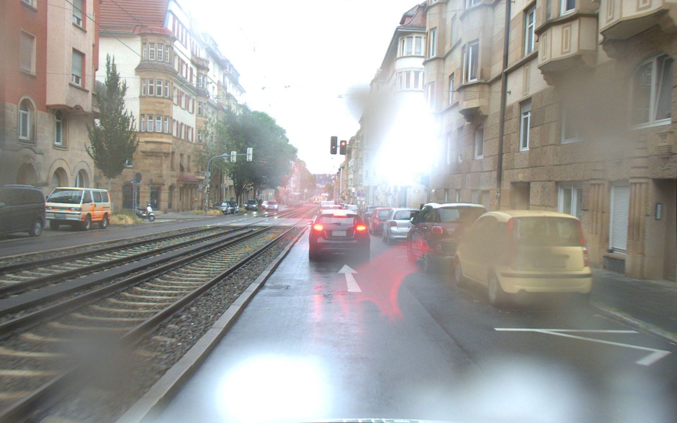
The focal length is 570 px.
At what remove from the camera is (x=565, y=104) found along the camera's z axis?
17.5 m

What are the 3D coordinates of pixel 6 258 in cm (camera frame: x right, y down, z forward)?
(-784, 112, 1322)

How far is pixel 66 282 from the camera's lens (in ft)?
36.0

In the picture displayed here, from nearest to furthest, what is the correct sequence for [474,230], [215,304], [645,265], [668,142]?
[215,304], [474,230], [668,142], [645,265]

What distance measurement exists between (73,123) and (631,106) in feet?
107

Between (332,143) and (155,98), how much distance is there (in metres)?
21.3

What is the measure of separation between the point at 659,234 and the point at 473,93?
1431 cm

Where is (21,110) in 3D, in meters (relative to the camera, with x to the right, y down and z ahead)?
(-16.86, -4.88, 29.74)

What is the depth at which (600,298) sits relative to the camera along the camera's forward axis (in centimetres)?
935

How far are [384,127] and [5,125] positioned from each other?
47463 millimetres

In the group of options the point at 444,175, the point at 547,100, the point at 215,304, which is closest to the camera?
the point at 215,304

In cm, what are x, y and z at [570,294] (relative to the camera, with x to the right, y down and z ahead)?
(367, 134, 924)

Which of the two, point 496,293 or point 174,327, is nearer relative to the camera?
point 174,327

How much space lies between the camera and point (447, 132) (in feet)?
111

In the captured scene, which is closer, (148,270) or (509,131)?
(148,270)

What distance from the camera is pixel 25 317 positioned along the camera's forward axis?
6.84m

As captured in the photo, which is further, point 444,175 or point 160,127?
point 160,127

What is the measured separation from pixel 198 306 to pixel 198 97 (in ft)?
207

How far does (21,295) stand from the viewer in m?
9.56

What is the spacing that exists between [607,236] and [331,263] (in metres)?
7.12

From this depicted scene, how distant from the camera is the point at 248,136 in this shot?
3079 inches

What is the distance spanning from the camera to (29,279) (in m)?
11.4

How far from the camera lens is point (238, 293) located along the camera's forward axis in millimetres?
9618
